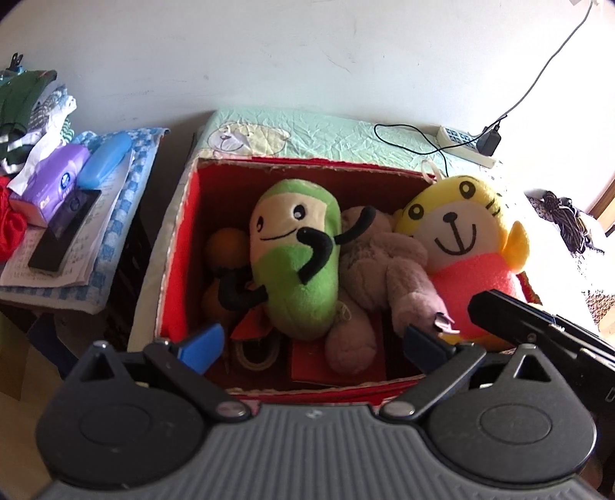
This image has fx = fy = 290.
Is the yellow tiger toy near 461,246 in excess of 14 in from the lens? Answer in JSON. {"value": false}
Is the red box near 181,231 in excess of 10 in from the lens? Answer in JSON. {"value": false}
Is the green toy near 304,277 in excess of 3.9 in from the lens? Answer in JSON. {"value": true}
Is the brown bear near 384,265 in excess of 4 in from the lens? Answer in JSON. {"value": true}
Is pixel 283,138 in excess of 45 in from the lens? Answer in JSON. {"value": false}
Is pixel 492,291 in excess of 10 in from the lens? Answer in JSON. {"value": false}
